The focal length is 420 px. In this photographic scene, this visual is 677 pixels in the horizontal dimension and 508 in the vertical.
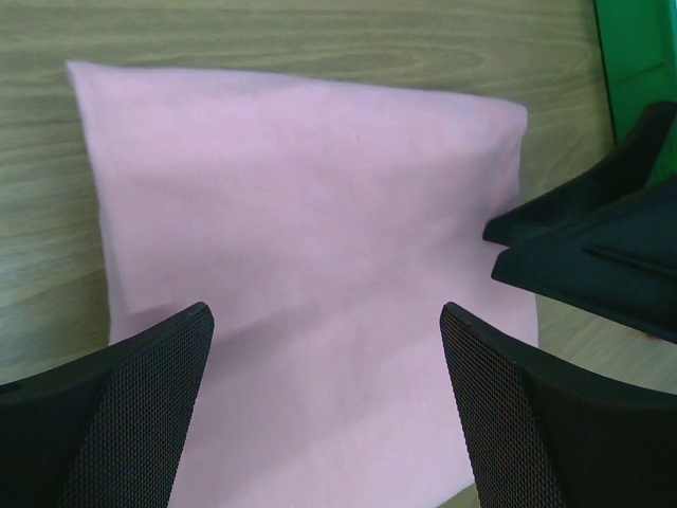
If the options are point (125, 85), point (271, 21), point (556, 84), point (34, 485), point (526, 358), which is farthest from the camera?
point (556, 84)

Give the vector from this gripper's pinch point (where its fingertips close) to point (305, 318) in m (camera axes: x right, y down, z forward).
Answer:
(-0.012, 0.011, 0.061)

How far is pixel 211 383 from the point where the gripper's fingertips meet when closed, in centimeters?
7.4

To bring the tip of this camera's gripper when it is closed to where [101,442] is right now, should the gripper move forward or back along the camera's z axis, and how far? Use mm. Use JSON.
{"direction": "back", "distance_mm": 67}

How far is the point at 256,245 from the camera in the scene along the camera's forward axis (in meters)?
0.196

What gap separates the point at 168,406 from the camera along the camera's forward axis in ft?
0.368

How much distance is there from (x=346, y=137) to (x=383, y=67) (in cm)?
7.0

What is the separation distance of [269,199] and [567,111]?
30.2 cm

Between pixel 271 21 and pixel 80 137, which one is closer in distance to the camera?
pixel 80 137

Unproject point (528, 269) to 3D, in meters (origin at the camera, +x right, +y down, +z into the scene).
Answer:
(0.080, 0.004, 0.176)

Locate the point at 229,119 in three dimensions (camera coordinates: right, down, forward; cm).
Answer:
(-5.1, -6.4, 18.8)

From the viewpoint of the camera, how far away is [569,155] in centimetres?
36.4

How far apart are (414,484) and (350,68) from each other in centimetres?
24.8

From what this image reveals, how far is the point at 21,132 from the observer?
16.3cm

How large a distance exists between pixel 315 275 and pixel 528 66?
0.859 feet

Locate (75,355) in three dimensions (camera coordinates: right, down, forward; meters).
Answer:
(-0.112, 0.040, 0.173)

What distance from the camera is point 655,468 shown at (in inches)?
2.05

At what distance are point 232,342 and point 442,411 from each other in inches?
5.58

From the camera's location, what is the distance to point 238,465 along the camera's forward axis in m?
0.191

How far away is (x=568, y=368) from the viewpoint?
8.5 centimetres

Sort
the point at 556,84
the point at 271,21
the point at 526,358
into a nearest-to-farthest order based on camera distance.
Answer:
the point at 526,358
the point at 271,21
the point at 556,84

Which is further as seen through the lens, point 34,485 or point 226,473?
point 226,473

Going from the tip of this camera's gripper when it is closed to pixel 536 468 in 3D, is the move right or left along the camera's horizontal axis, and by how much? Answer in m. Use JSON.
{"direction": "right", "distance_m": 0.043}

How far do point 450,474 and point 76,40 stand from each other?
303 mm

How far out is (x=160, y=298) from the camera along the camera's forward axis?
0.176 metres

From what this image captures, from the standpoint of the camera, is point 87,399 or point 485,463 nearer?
point 87,399

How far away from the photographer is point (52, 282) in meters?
0.169
